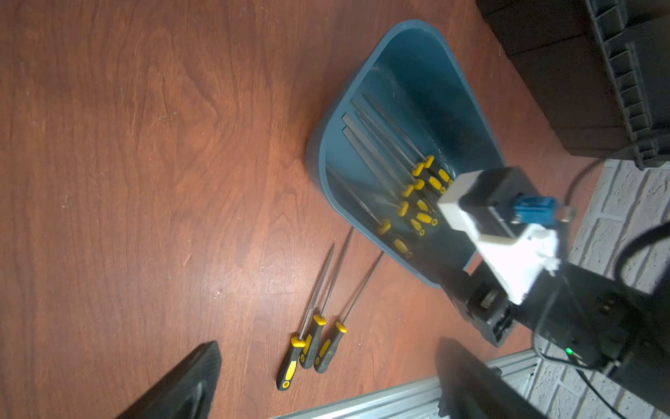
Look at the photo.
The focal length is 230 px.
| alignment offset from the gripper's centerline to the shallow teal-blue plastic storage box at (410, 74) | 8 centimetres right, 10 centimetres up. |
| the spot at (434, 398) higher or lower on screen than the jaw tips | Lower. |
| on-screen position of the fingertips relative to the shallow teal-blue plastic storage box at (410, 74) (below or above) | Below. |
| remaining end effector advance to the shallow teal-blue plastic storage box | 22 centimetres. |
